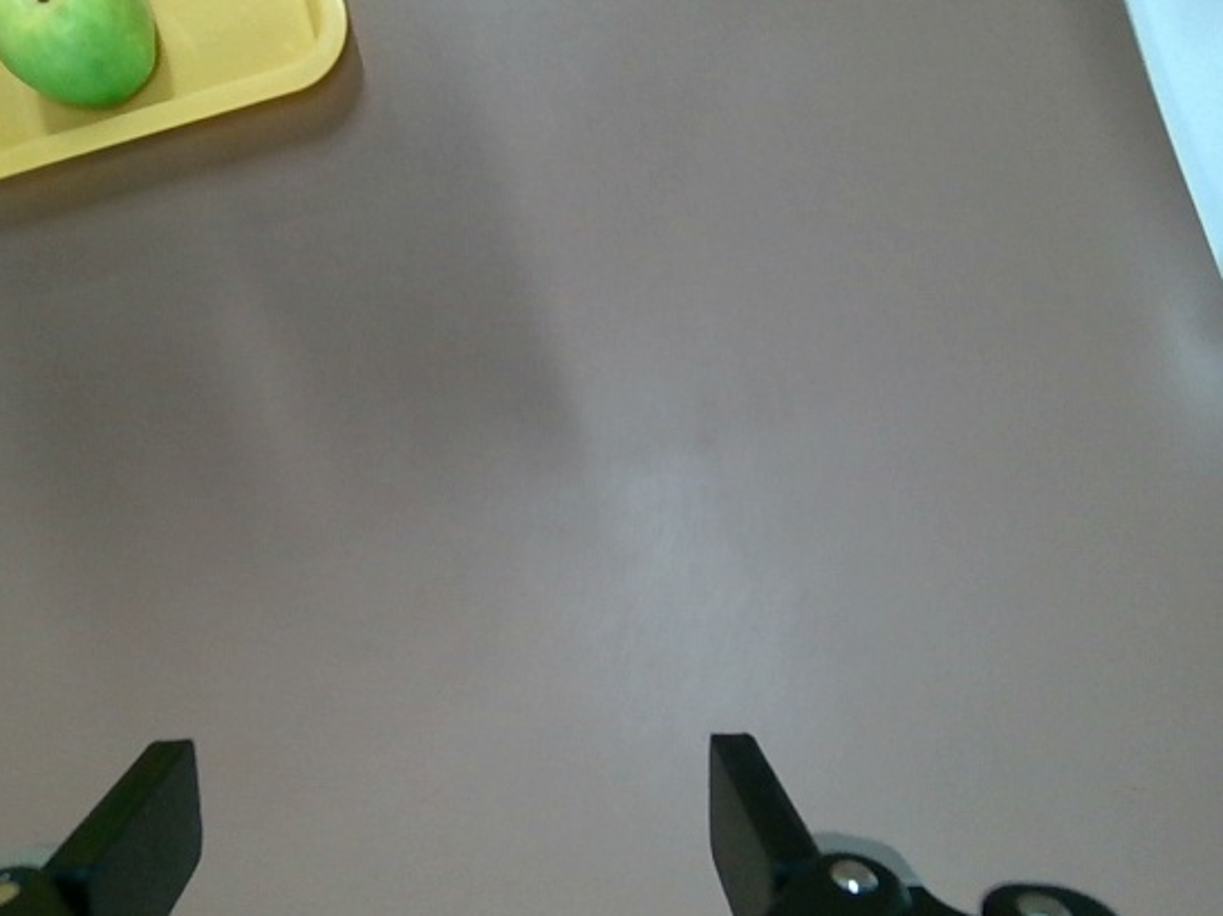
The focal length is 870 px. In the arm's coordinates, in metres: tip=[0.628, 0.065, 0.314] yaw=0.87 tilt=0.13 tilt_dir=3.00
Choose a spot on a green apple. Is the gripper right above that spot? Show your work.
Green apple: at (70, 27)
Where the gripper would land: (527, 539)
Offset right in the image ≈ -0.222 m
Offset up in the image ≈ 0.263 m
Image right, in the arm's axes = (cos(yaw), sin(yaw)) = (cos(0.87), sin(0.87)) = (0.645, 0.764)
Image up, in the arm's axes = (-sin(yaw), cos(yaw)) = (-0.764, 0.645)
Move = offset right · image right + offset up · image up = -0.222 · (0.645, 0.764) + 0.263 · (-0.764, 0.645) = (-0.344, 0.000) m
Target = tip + move = (0.628, 0.065) + (-0.344, 0.000) = (0.284, 0.065) m
Length of the move = √((-0.344)² + 0.000²) = 0.344 m
Lined up (within 0.02 m)? 0.344 ≥ 0.02, so no
